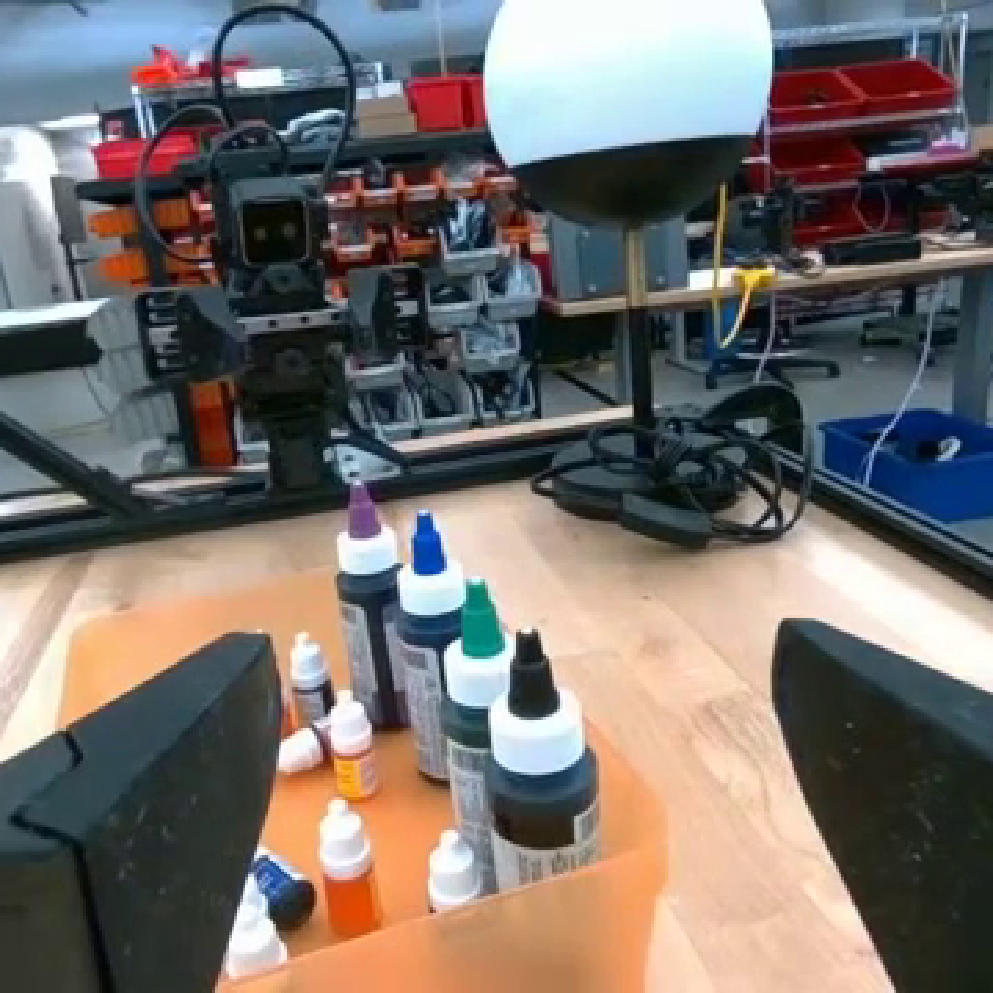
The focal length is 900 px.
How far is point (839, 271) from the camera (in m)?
2.303
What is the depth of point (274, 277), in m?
0.577
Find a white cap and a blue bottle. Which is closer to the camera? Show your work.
White cap: pixel (346, 856), depth ≈ 29.5 cm
Blue bottle: pixel (431, 580), depth ≈ 36.0 cm
Compare the depths: 29.5 < 36.0
Closer: white cap
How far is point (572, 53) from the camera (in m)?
0.562
